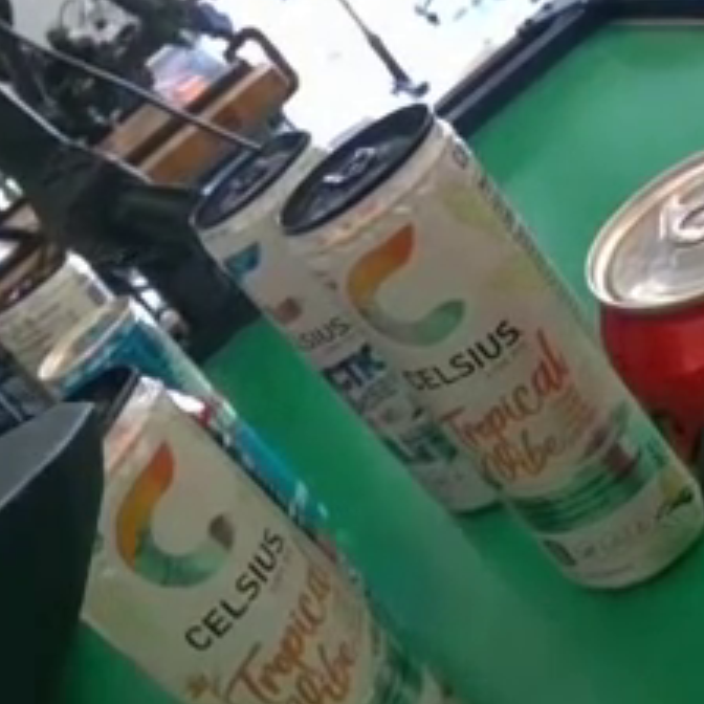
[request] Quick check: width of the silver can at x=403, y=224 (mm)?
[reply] Roughly 53 mm.
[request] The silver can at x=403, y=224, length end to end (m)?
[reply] Roughly 0.165 m.
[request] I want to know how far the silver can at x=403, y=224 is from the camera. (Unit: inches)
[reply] Roughly 11.0 in.
